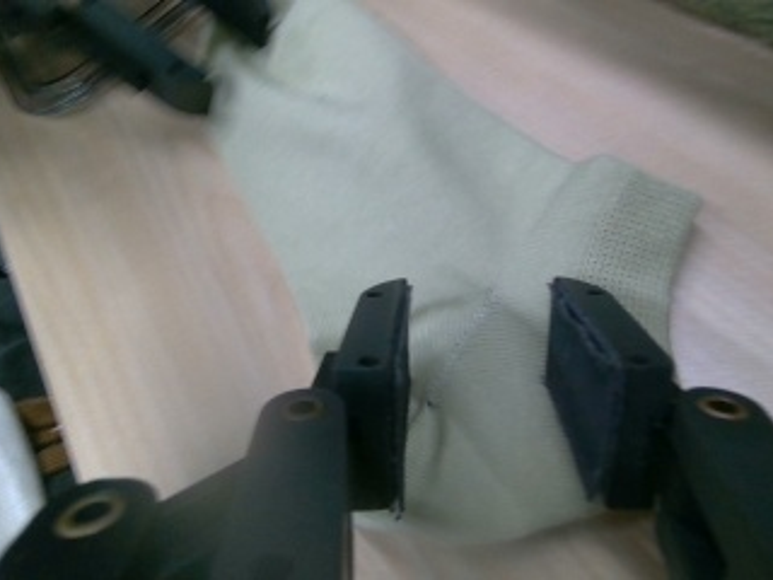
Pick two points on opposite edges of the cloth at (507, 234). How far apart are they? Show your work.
Physical size ≈ 9.2 cm
Endpoints: (302, 311), (655, 179)
Apparent size = √((655 − 302)² + (311 − 179)²) = 377 px
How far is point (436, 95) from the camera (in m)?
0.154
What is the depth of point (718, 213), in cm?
11.5
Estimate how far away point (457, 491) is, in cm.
10.6
